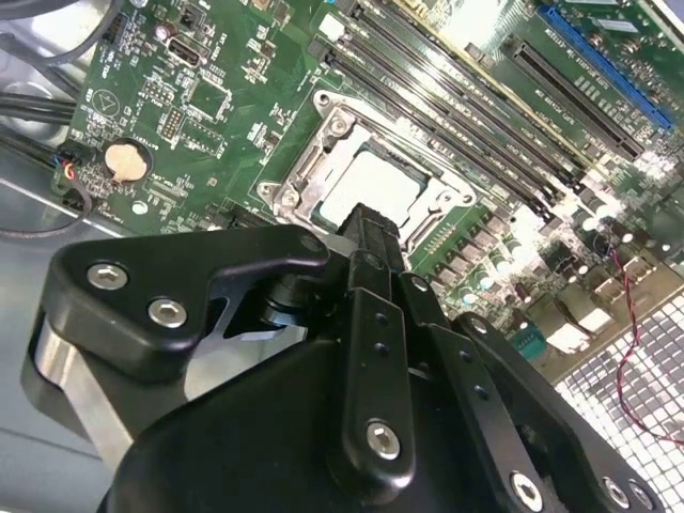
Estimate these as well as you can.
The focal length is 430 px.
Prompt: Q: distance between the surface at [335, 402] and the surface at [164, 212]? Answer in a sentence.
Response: The actual distance between the surface at [335, 402] and the surface at [164, 212] is close to 0.194 meters.

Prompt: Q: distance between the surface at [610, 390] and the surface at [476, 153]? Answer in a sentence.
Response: The actual distance between the surface at [610, 390] and the surface at [476, 153] is close to 0.158 meters.

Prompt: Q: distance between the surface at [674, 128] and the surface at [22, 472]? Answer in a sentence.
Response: The actual distance between the surface at [674, 128] and the surface at [22, 472] is close to 0.312 meters.

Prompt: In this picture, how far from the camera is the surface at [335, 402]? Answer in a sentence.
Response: The depth of the surface at [335, 402] is 0.073 meters.

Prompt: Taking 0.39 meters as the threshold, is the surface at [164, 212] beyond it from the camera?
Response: no

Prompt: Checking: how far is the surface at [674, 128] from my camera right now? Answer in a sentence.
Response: The estimated depth of the surface at [674, 128] from the camera is 0.215 meters.

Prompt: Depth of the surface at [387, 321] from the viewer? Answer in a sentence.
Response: Along the camera's viewing axis, the surface at [387, 321] is 0.096 meters out.

